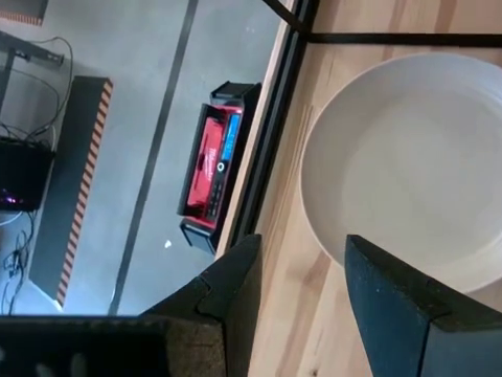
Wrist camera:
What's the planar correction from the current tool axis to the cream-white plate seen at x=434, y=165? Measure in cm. Right: 12.4 cm; down: 2.3 cm.
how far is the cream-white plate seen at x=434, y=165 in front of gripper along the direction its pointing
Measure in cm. 18.4 cm.
